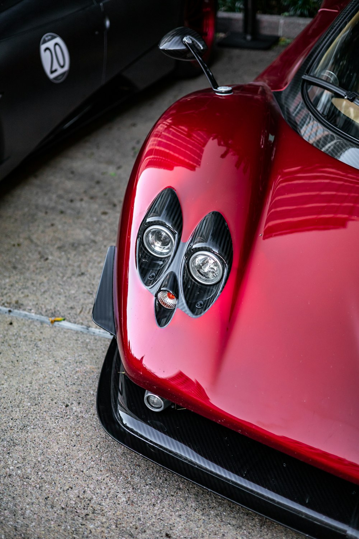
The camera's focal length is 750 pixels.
[request] For my lab report, what is the width of the headlight cluster?
[reply] 27 cm, roughly.
[request] What's the actual width across the clear headlight lens at pixel (x=206, y=267)?
[reply] Probably around 11 cm.
[request] The side mirror at pixel (x=189, y=52) and the headlight cluster: which of them is farther from the lens?
[reply] The side mirror sits farther back.
[request] Guess the length of the mirror stalk.
[reply] Roughly 24 cm.
[request] From the image, estimate how long the number 20 roundel really is.
[reply] Best guess, 22 cm.
